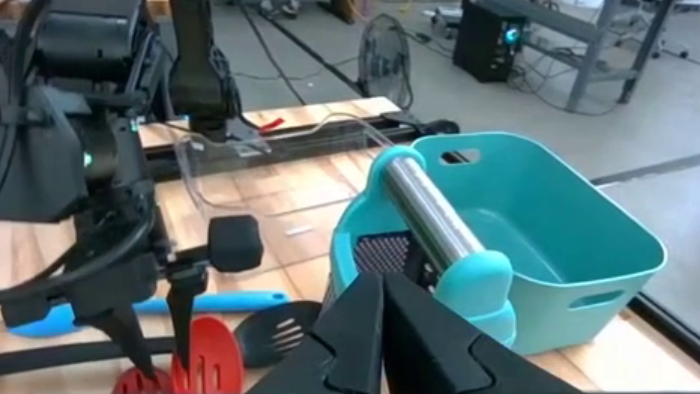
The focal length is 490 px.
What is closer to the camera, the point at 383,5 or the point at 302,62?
the point at 302,62

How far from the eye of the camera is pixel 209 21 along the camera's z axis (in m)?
0.594

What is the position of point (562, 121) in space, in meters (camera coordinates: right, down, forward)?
(1.372, -0.489, 3.188)

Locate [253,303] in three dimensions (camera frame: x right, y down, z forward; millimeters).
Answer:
(-100, 109, 501)

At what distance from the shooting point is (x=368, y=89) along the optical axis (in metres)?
2.686

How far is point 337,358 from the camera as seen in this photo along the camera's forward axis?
67mm

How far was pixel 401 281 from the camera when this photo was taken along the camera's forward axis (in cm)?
10.0

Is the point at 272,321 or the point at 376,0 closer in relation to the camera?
the point at 272,321

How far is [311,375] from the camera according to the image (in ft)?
0.204

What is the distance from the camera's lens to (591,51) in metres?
3.199

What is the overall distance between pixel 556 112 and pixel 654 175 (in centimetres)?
81.5

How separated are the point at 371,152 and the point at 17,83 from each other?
1.962ft

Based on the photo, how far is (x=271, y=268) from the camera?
1.849 feet

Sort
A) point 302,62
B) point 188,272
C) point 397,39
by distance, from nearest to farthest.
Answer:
1. point 188,272
2. point 397,39
3. point 302,62

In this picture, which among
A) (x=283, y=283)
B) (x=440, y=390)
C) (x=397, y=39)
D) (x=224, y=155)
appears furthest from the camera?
(x=397, y=39)

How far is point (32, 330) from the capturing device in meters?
0.446

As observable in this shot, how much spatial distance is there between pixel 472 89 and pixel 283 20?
1937 mm

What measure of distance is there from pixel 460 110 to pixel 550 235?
265.9cm

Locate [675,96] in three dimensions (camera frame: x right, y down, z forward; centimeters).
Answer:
(252.6, -77.4, 382.8)

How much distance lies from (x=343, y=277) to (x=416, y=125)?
64.2 cm

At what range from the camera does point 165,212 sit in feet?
2.069

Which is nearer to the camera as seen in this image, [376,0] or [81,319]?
[81,319]

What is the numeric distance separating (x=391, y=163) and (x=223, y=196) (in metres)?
0.438
